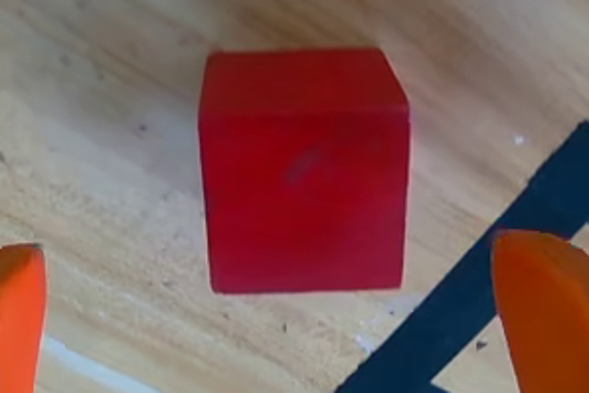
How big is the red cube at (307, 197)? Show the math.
Physical size ~ 5.3 cm
Opposite edges: (301, 52), (311, 289)
Apparent size = sqrt((311 - 301)**2 + (289 - 52)**2) = 237 px
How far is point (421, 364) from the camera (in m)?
0.22
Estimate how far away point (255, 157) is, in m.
0.15
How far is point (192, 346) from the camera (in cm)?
22.0
